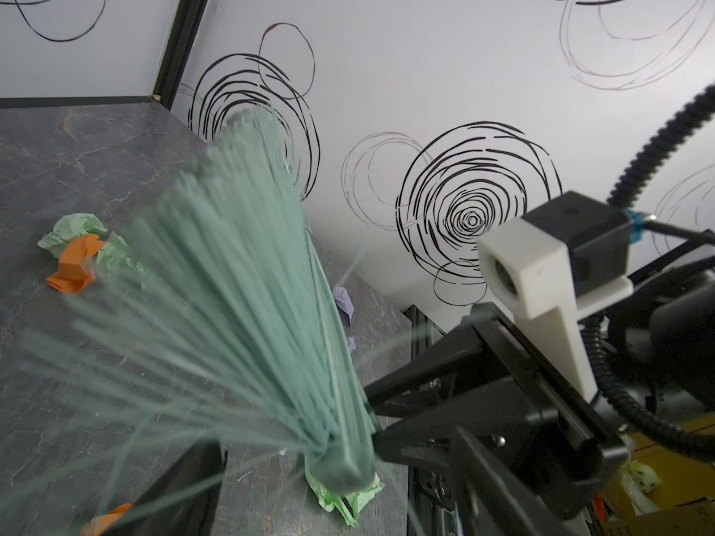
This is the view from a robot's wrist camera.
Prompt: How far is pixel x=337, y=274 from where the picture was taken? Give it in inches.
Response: 25in

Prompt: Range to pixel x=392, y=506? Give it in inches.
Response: 15in

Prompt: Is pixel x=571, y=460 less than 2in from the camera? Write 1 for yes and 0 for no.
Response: 0

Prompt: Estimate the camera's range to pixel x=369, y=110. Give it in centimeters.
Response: 59cm

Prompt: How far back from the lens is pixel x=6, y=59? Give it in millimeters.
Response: 363mm

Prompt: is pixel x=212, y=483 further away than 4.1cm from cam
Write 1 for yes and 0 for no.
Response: 1

